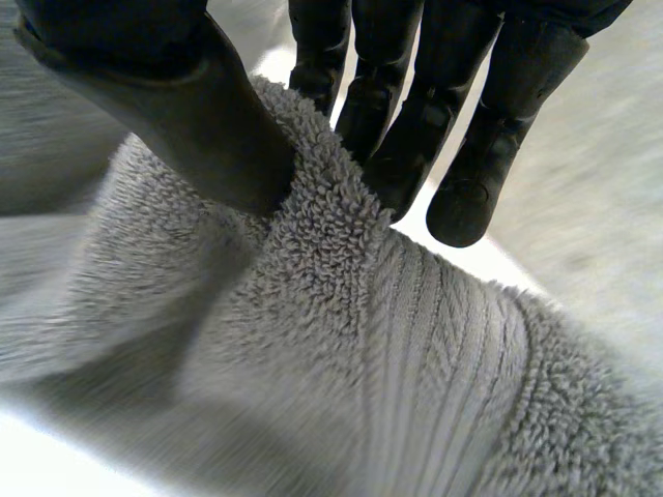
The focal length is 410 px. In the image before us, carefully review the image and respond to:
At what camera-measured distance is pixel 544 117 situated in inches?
23.34

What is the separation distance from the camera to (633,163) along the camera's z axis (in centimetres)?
52.8

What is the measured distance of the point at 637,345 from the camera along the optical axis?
1.798 feet

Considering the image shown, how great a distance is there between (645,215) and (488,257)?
20.2 cm

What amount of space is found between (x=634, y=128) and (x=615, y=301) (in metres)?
0.23

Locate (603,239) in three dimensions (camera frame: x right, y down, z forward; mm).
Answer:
(382, -8, 561)

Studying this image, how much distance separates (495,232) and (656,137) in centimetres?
23.8

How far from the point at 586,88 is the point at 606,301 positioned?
0.974 ft

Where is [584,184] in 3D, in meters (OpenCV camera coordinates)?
(0.361, -0.085, 0.568)

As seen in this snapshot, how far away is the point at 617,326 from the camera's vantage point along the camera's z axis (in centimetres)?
56.2

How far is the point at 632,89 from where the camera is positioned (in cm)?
51.9

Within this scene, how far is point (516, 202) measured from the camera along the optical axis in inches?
25.01

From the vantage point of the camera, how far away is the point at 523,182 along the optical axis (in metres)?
0.62

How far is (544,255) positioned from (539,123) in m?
0.20

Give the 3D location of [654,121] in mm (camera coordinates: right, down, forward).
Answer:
(410, -155, 509)

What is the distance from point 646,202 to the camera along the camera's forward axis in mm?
523

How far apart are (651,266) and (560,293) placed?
0.12m

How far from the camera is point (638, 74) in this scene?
51.3cm
